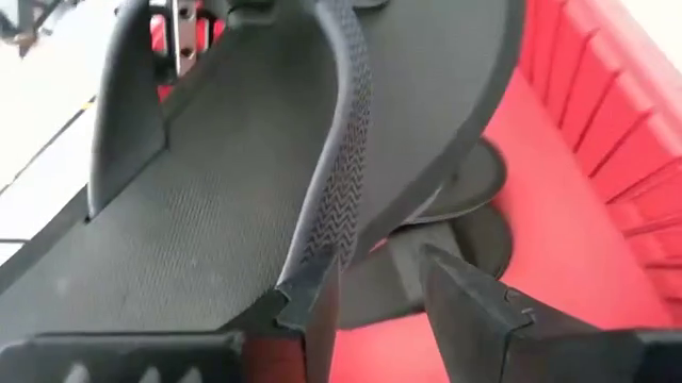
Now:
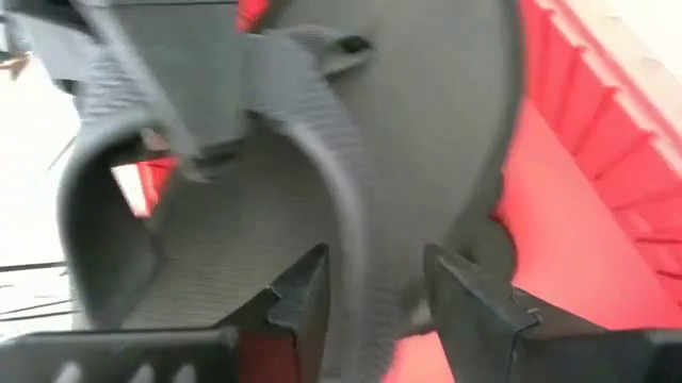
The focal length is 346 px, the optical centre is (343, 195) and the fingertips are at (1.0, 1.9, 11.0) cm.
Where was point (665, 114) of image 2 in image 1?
[662, 92]
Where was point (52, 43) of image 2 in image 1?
out of view
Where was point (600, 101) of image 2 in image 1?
[604, 89]
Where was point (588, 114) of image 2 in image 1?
[591, 104]
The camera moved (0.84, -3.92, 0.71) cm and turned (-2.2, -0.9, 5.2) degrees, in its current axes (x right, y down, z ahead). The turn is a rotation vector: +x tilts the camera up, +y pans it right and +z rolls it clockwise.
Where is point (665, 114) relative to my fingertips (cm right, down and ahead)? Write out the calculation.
Match in image 1: (662, 92)
Lens distortion: small
With the camera's turn undone = (662, 92) rotated by (2.2, 0.9, -5.2) degrees = (665, 46)
Shift in y = 46 - 114 = -68 px
Pixels from centre = 46 - 195 = -149 px
Depth = (focal length * move down - pixels from centre * move ahead) / shift = (346 * (-3.92) - (-149) * 0.71) / (-68) = (-1356.32 - (-105.79)) / (-68) = -1250.53 / (-68) = 18.4 cm
Right of the camera: about 17.3 cm
Down from the camera: about -4.4 cm
Offset = (right, down, depth) - fingertips = (17.3, -4.4, 18.4) - (1.0, 1.9, 11.0) = (16.3, -6.3, 7.4) cm
Is that point where the fingertips would close? no
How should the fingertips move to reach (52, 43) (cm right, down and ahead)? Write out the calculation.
Match in image 1: out of view, so can't triangulate
Depth by eye: about 10.1 cm
Right of the camera = (x - centre x) * depth / focal length = (52 - 343) * 10.1 / 346 = -8.5 cm
Down from the camera = (y - centre y) * depth / focal length = (43 - 195) * 10.1 / 346 = -4.4 cm
Offset = (right, down, depth) - fingertips = (-8.5, -4.4, 10.1) - (1.0, 1.9, 11.0) = (-9.5, -6.3, -0.9) cm
Is that point where the fingertips would close? no
